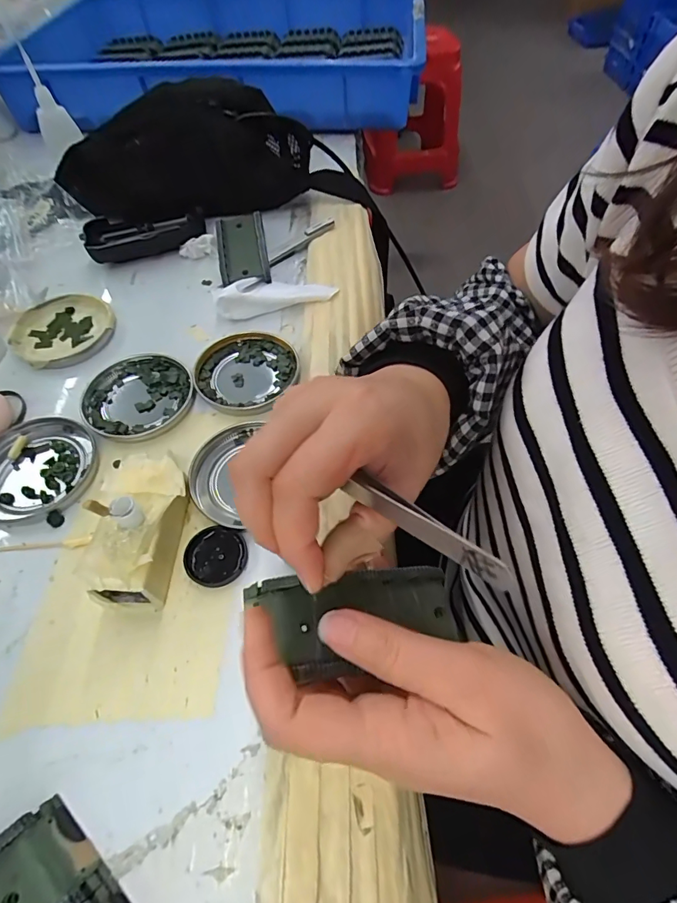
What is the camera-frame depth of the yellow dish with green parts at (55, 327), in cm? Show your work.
Opposite edges: (15, 354), (112, 309)
True span parallel to the image plane ≈ 8.9 cm
Span in pixels = √((112 - 15)² + (354 - 309)²) = 107 px
Focal length ≈ 450 px
Depth = focal length × true span / span in pixels = 450 × 8.9 / 107 = 37.4 cm
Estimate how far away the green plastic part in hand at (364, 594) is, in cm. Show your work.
Opposite edges: (244, 606), (437, 568)
True span parallel to the image plane ≈ 9.0 cm
Span in pixels = √((437 - 244)² + (606 - 568)²) = 197 px
Depth = focal length × true span / span in pixels = 450 × 9.0 / 197 = 20.6 cm
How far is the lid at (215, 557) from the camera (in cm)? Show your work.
Opposite edges: (183, 557), (248, 557)
True span parallel to the image plane ≈ 3.8 cm
Span in pixels = 248 - 183 = 65 px
Depth = focal length × true span / span in pixels = 450 × 3.8 / 65 = 26.3 cm
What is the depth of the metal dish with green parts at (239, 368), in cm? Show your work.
Opposite edges: (193, 373), (299, 373)
True span parallel to the image plane ≈ 8.1 cm
Span in pixels = 299 - 193 = 106 px
Depth = focal length × true span / span in pixels = 450 × 8.1 / 106 = 34.4 cm
